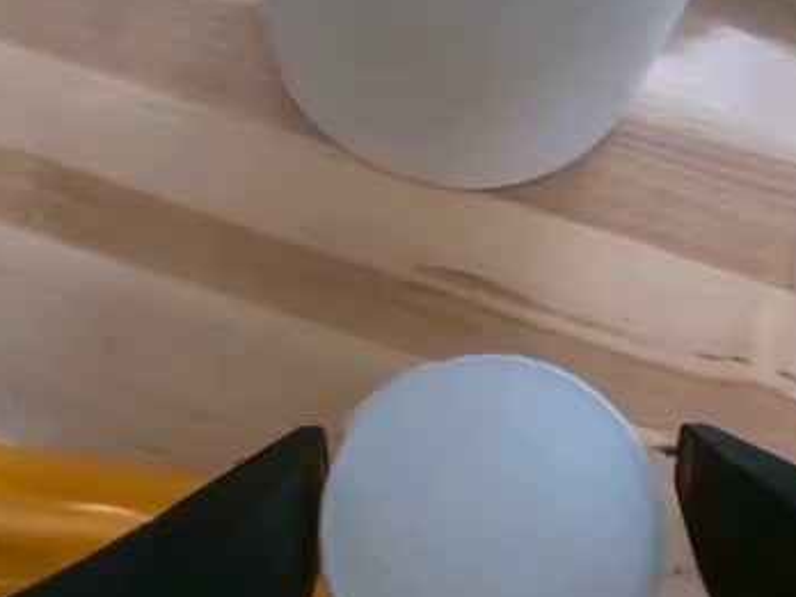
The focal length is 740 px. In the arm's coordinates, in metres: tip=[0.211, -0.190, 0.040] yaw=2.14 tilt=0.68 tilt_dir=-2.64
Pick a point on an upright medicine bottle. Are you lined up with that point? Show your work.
Upright medicine bottle: at (492, 534)
Going straight down, the gripper lands at: (515, 450)
Error right in the picture ≈ -0.006 m
Error up in the picture ≈ -0.013 m
Picture right, in the arm's axes = (cos(yaw), sin(yaw)) = (cos(2.14), sin(2.14)) = (-0.539, 0.842)
Picture up, in the arm's axes = (-sin(yaw), cos(yaw)) = (-0.842, -0.539)
Move = error right · picture right + error up · picture up = -0.006 · (-0.539, 0.842) + (-0.013) · (-0.842, -0.539) = (0.014, 0.002) m
Target = tip + move = (0.211, -0.190) + (0.014, 0.002) = (0.225, -0.188) m
Length of the move = √(0.014² + 0.002²) = 0.014 m
Lined up (within 0.02 m)? 0.014 < 0.02, so yes
